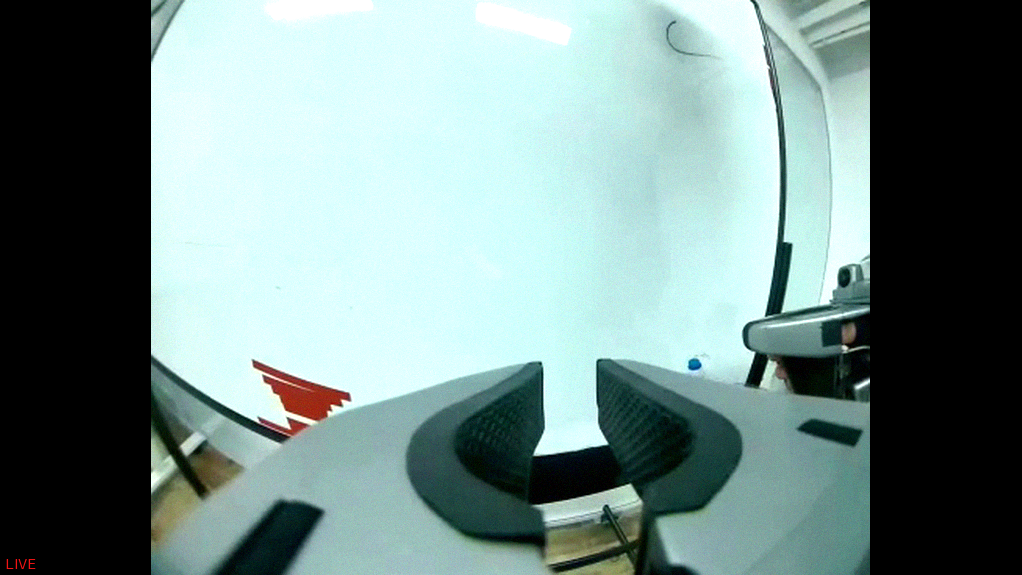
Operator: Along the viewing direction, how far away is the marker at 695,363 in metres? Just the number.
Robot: 0.251
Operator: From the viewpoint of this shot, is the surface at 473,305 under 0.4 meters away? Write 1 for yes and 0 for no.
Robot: 1
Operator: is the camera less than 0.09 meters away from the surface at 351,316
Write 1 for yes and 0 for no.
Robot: 0
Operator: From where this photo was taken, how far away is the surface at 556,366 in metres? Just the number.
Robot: 0.225
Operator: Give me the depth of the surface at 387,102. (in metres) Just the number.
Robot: 0.157
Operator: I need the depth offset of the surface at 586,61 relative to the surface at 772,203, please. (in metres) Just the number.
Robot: -0.057
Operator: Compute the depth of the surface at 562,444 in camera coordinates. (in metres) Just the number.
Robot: 0.249
